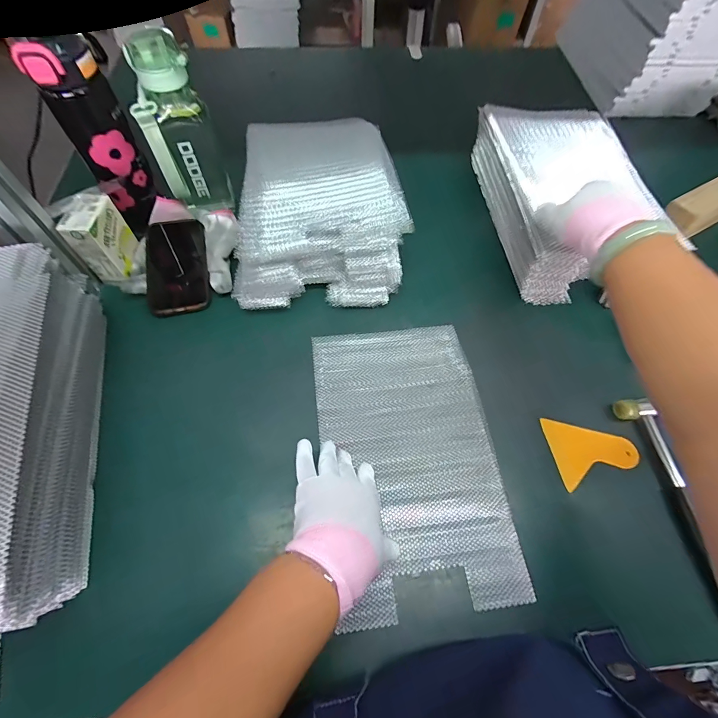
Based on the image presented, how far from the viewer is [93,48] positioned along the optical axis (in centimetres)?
43.2

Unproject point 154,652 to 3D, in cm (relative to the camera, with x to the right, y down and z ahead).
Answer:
(-21.2, 30.4, 38.1)

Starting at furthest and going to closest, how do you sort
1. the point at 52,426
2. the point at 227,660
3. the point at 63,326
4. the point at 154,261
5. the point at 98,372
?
1. the point at 154,261
2. the point at 98,372
3. the point at 63,326
4. the point at 52,426
5. the point at 227,660

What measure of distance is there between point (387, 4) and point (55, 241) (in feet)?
7.158

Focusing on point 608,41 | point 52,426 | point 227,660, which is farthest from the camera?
point 608,41

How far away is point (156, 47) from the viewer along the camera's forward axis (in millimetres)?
427

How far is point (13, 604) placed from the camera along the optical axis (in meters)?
0.292

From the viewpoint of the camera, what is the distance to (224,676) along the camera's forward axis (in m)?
0.249

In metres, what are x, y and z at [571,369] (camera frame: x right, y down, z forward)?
(0.282, 0.015, 0.488)

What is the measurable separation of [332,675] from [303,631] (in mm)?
102

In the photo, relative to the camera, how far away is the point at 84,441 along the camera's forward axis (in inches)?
16.19

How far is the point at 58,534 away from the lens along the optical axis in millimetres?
347

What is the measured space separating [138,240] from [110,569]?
1.411 feet

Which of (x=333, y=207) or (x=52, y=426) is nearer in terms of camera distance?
(x=52, y=426)

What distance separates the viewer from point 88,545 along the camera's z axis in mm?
378

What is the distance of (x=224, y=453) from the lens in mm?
468

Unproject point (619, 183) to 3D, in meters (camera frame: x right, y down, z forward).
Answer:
(0.378, -0.254, 0.533)

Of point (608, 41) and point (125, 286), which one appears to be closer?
point (125, 286)

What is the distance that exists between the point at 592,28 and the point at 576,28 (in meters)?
0.060

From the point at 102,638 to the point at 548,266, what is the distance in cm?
66.4

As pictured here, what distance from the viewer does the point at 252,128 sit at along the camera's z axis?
59.1 centimetres

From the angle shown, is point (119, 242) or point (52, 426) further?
point (119, 242)

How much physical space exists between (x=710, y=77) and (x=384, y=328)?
816mm
